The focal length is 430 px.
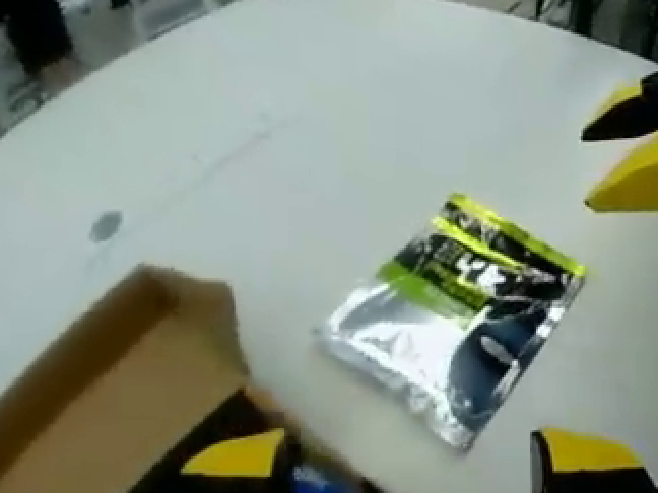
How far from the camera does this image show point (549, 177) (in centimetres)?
33.5

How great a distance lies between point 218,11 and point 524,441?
1025 mm

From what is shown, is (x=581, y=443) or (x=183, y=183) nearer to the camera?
(x=581, y=443)

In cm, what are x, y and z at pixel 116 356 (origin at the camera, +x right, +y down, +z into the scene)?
(-15.2, 7.5, 26.9)

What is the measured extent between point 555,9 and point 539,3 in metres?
0.270

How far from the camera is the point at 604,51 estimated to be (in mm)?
504

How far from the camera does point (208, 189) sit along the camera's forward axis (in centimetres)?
40.2

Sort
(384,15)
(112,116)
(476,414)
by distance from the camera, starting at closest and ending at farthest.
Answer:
(476,414) → (112,116) → (384,15)

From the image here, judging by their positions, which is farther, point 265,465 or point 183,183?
point 183,183

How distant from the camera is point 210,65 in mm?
630

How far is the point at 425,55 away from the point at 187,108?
328mm

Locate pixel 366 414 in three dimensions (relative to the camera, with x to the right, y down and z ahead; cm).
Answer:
(1.9, 9.6, 23.3)

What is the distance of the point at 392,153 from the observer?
15.32 inches

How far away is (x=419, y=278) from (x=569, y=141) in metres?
0.228

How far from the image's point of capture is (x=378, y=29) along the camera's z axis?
0.624 metres

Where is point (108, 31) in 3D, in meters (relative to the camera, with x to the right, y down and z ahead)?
(-1.499, -1.349, 2.270)

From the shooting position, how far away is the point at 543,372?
0.225 metres

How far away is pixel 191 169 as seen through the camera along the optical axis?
1.417 feet

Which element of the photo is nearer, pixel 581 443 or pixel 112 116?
pixel 581 443

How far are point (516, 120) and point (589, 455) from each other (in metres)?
0.388

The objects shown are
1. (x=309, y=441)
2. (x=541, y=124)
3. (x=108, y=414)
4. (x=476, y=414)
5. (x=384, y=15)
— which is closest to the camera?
(x=309, y=441)

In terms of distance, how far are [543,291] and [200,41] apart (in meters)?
0.755

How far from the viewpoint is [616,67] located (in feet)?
1.522
